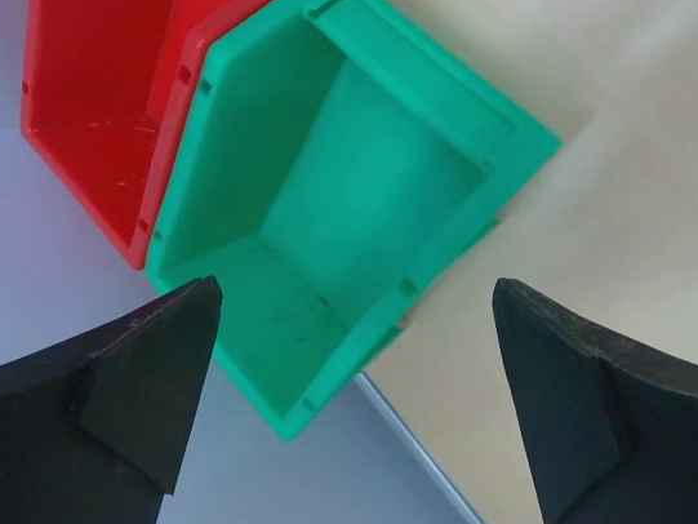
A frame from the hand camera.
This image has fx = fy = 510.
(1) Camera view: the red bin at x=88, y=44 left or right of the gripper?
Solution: Left.
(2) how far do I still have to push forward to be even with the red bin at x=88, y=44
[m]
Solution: Roughly 0.179 meters.
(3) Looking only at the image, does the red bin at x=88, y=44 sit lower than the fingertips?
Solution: No.
